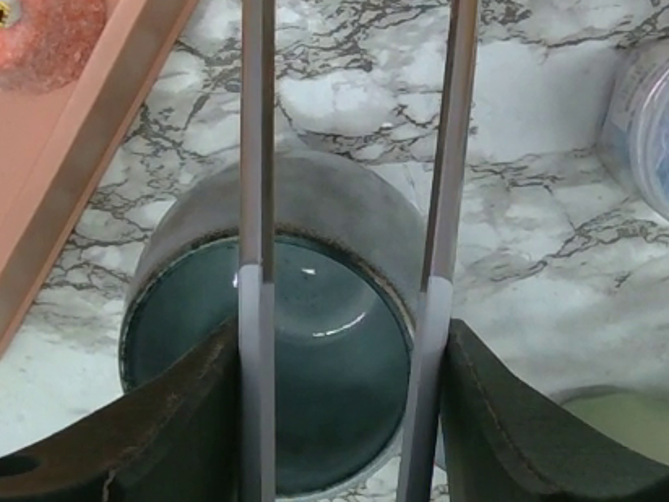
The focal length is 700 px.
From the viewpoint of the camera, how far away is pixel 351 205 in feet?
0.618

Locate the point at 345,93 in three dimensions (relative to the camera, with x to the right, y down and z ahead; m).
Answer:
(0.004, -0.055, 0.243)

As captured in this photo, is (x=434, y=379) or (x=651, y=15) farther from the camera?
(x=651, y=15)

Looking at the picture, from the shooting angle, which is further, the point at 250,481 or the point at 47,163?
the point at 47,163

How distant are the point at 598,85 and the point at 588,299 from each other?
79 mm

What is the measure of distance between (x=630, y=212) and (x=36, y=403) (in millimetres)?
245

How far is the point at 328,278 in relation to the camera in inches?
10.01

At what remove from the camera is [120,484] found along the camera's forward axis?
0.225 ft

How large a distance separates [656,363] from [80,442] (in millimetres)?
237

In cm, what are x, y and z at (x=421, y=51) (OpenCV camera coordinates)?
(3.0, -6.8, 23.6)

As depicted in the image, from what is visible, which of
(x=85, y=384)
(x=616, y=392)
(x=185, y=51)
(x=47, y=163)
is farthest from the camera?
(x=85, y=384)

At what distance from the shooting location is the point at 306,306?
260 mm

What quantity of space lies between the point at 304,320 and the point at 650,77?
143 millimetres

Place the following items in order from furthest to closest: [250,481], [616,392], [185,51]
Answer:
[616,392]
[185,51]
[250,481]

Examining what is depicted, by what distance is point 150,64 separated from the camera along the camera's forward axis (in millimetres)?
241

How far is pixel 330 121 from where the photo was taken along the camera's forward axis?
0.247 meters

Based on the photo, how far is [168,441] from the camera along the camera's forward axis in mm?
86

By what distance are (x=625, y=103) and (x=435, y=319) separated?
0.118 meters

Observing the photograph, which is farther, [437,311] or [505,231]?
[505,231]

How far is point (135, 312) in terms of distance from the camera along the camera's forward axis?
7.10 inches

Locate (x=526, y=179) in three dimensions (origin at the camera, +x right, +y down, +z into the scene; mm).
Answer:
(69, -25, 246)

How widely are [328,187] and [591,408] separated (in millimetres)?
141

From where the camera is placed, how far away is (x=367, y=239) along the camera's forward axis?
0.585 ft
